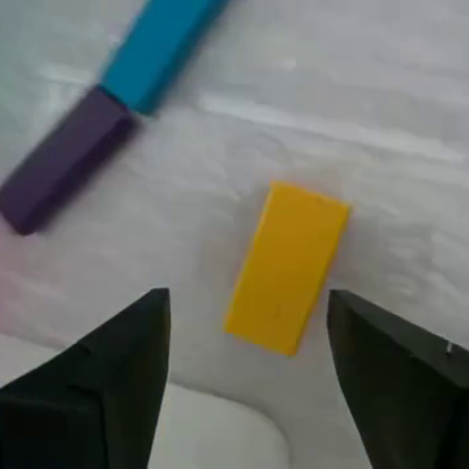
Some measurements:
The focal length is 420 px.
<question>Required end-effector translation to the purple bar seen at (63,160)?</question>
<answer>Roughly 79 mm to the left, 20 mm up and 96 mm forward.</answer>
<question>Required end-effector translation to the blue bar seen at (162,54)?</question>
<answer>Roughly 32 mm to the left, 65 mm up and 98 mm forward.</answer>
<question>How far forward must the end effector still travel before its fingertips draw even with the yellow block?</question>
<answer>The yellow block is 49 mm ahead.</answer>
<question>how far left-right is the yellow block relative to the hand</question>
<answer>For the yellow block: 18 mm to the right.</answer>
